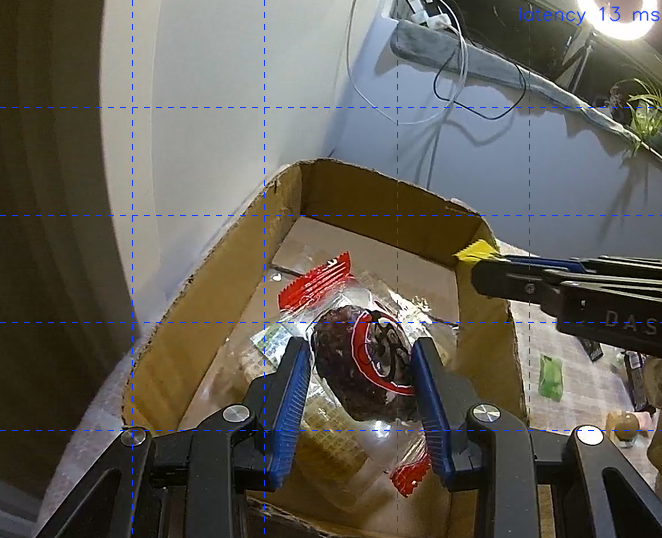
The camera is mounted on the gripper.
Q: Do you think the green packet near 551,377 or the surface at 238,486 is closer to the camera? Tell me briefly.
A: The surface at 238,486.
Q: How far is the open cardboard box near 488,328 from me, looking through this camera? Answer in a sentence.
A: It's about 0.212 m away.
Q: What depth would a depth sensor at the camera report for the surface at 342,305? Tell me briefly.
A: About 0.118 m.
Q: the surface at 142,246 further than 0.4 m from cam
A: No.
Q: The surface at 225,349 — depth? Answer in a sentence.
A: I'd say 0.203 m.
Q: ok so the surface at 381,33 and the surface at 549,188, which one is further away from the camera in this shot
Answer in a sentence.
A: The surface at 549,188 is the farther one.
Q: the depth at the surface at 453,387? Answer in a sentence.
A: The depth is 0.088 m.
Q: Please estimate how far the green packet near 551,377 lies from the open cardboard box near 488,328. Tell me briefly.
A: Just about 0.096 m.
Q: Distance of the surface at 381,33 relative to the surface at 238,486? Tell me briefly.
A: Close to 0.746 m.
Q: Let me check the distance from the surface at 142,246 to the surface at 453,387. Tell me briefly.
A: Approximately 0.172 m.
